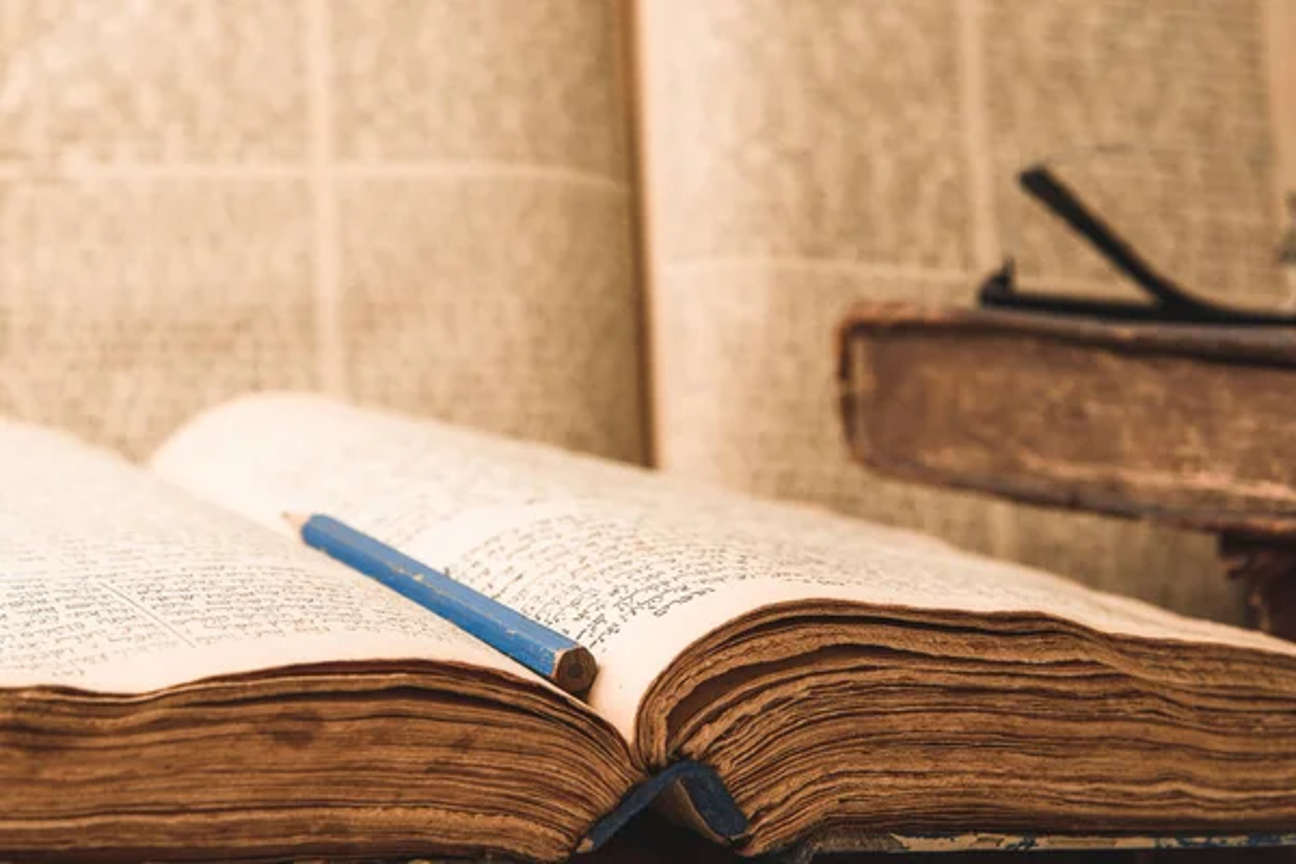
I'd like to know the distance between the point at <379, 705> and the blue pencil seen at <454, 603>. [cm] Roughly is fine. Answer in JSON.
Answer:
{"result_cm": 7}
How much distance lies between the point at <657, 666> and the point at <834, 739>, point to point (cm)? Roughly is fine. Answer in JSON.
Answer:
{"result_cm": 4}
I'd like the distance from the camera to the point at <513, 696>. [cm] Roughly is fine. Answer in JSON.
Answer:
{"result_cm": 41}
how far away is the blue pencil seen at <454, 603> from the camera in this shot
[cm] Roughly is fine. Answer in JSON.
Answer:
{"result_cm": 47}
Please verify whether the lens is less than 70 cm from the point at <834, 739>. Answer in JSON.
Answer:
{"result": true}
Estimate the distance from the camera to the point at <379, 705>. [cm] Roughly is fine. Answer in JSON.
Answer:
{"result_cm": 40}
The point at <657, 666>: less than 20 cm from camera? Answer in JSON.
Answer:
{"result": false}
